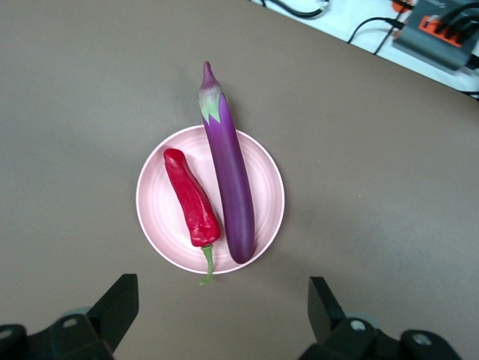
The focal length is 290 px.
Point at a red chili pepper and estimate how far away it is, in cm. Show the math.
Location: (191, 203)
Endpoints: (177, 149), (213, 263)
Span in pixels = sqrt((213 - 177)**2 + (263 - 149)**2) = 120 px
Physical span ~ 15.6 cm
Depth = focal length * physical span / span in pixels = 290 * 15.6 / 120 = 37.7 cm
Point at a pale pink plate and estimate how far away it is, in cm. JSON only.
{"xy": [161, 217], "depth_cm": 40.7}
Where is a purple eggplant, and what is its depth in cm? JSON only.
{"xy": [233, 188], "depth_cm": 35.6}
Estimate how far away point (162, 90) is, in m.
0.41
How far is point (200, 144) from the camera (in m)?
0.40
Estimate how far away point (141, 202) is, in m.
0.39
